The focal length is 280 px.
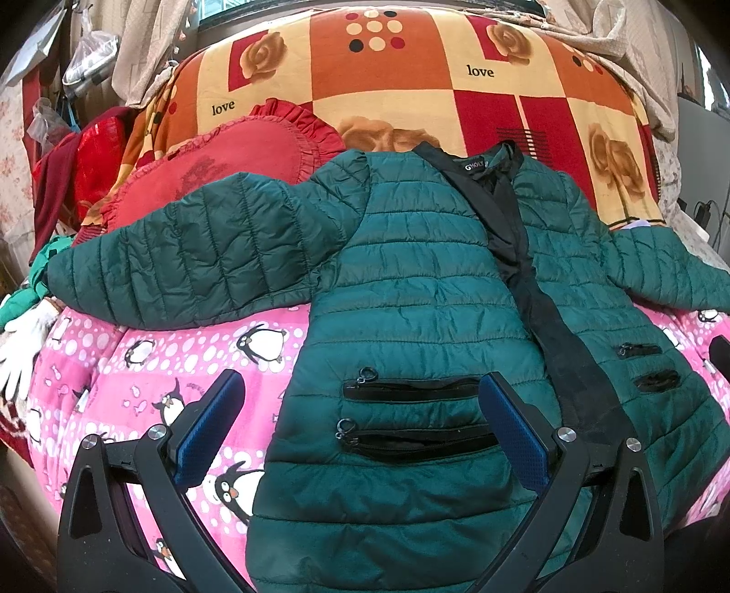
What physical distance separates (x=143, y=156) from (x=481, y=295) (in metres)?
0.693

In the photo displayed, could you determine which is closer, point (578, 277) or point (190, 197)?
point (190, 197)

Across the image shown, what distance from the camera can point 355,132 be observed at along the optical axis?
42.9cm

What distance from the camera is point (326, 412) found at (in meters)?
0.179

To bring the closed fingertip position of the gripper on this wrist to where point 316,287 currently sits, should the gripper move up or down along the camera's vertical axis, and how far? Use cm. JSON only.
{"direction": "up", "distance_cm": 4.9}

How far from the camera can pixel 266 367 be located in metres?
0.244

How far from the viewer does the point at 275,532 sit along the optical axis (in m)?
0.113

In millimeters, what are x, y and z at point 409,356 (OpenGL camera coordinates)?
(37, -45, -215)

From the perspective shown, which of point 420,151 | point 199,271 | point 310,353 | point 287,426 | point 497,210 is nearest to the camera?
point 287,426

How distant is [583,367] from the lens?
0.606 feet

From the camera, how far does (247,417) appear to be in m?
0.202

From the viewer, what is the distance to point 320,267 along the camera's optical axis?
0.322 metres

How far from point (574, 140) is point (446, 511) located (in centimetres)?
63.2

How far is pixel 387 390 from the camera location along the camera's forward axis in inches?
7.59

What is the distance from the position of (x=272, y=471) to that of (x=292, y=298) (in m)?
0.206

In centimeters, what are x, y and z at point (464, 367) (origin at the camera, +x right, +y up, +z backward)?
(8.0, -5.3, -20.4)

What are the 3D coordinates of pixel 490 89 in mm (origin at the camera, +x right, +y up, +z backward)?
(243, 397, -380)

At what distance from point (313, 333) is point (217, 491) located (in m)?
0.158

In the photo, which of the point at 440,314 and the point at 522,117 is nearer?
the point at 440,314

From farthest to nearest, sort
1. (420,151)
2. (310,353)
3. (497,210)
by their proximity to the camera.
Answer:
(420,151) > (497,210) > (310,353)

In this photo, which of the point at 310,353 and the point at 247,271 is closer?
the point at 310,353

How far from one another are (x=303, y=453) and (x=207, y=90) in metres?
0.680

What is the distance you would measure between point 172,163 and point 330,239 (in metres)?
0.318

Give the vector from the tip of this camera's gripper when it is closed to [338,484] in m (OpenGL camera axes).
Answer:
(-0.013, -0.073, -0.007)

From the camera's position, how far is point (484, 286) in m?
0.281

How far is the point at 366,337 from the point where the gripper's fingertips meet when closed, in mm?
103

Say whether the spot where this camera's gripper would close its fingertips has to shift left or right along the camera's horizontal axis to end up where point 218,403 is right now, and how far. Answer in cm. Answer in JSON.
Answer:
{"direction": "left", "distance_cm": 5.1}
